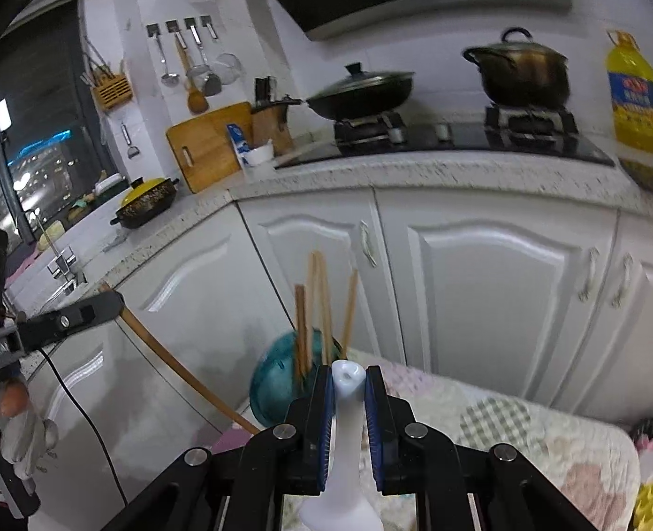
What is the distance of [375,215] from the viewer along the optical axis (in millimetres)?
566

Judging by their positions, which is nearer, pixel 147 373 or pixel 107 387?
pixel 107 387

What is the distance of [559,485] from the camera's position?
0.172 metres

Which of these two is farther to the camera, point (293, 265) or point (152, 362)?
point (293, 265)

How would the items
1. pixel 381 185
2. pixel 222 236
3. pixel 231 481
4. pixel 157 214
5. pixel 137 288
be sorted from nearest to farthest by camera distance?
pixel 231 481 < pixel 381 185 < pixel 137 288 < pixel 222 236 < pixel 157 214

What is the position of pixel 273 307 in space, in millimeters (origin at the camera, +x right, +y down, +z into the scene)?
(-183, 142, 980)

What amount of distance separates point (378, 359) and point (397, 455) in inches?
15.51

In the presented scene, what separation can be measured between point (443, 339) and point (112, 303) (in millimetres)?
671

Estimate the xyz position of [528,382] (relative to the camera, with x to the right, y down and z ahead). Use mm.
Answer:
(497, 273, 538)

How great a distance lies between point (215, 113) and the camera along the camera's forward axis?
96.8 centimetres

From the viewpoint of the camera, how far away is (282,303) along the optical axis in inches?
39.95

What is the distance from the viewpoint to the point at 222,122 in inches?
39.22

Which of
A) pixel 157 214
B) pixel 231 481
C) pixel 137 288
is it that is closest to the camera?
pixel 231 481

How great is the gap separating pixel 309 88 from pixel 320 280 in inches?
42.91

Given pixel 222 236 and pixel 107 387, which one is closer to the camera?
pixel 107 387

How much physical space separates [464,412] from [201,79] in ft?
4.269

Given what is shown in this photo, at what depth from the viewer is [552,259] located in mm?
379

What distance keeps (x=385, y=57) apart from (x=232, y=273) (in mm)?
909

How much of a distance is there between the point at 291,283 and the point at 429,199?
537 millimetres

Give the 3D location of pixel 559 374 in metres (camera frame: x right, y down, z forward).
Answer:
(0.533, 0.231, 0.466)

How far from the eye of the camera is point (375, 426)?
0.078m

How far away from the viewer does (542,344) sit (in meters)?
0.467

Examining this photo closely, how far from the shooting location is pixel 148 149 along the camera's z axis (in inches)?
39.84
